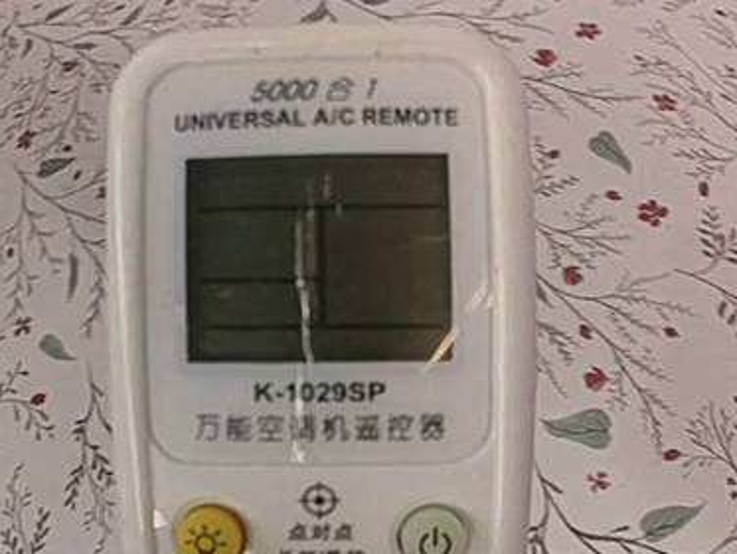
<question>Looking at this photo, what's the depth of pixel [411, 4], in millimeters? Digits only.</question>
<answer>447</answer>
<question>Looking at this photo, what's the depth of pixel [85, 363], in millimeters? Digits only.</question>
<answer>365</answer>
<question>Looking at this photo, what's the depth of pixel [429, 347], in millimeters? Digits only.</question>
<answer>71</answer>
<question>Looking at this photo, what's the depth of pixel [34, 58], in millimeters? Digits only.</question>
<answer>514</answer>
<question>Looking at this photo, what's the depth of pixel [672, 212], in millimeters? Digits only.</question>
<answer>342</answer>
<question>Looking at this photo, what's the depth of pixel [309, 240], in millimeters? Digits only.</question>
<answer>71</answer>
